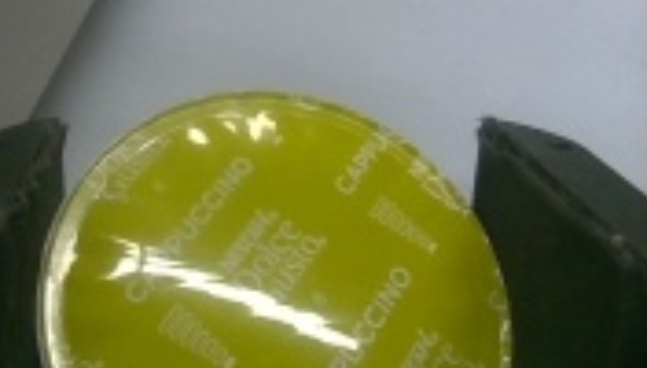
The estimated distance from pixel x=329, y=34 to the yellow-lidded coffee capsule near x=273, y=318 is 12.9 cm.
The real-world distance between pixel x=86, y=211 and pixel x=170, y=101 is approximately 10.4 cm.
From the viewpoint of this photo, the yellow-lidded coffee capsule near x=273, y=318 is 8.5 cm away.
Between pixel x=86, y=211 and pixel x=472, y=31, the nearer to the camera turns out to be pixel x=86, y=211.
